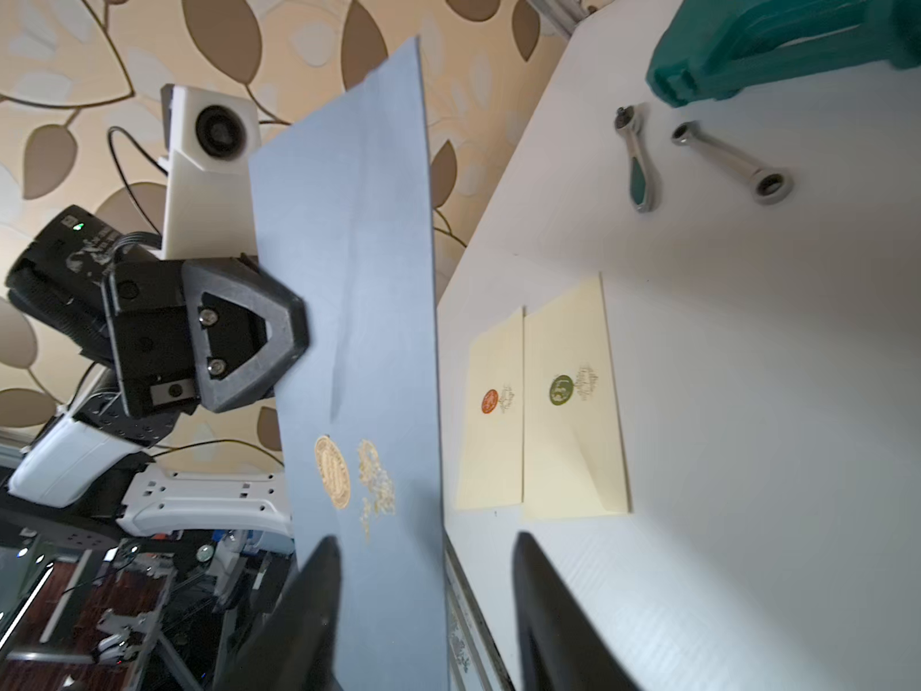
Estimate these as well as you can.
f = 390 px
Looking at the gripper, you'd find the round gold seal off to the left in this shot.
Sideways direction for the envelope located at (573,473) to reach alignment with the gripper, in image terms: left.
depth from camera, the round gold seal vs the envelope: closer
